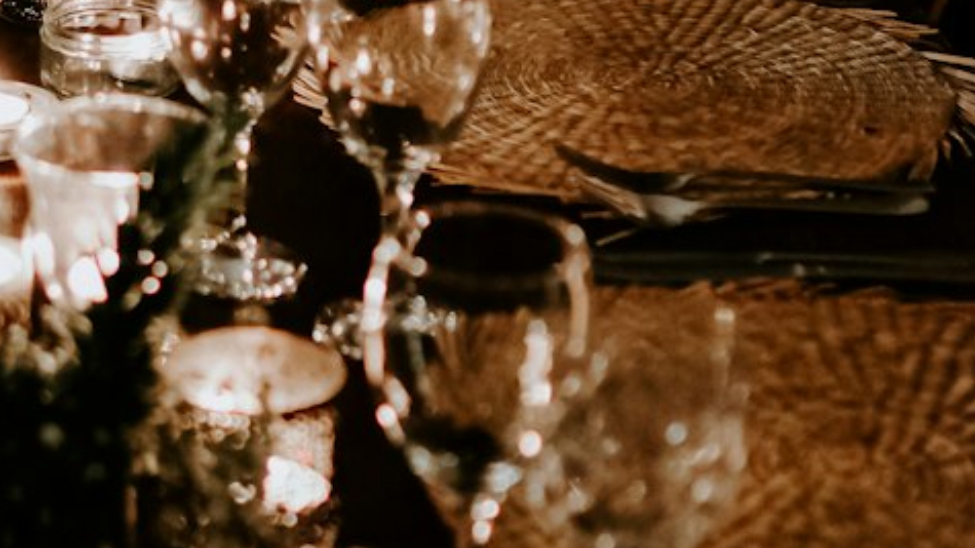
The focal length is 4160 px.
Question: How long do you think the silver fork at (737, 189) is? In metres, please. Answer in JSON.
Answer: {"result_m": 0.18}

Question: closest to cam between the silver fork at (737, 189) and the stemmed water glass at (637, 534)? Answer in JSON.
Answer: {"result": "stemmed water glass"}

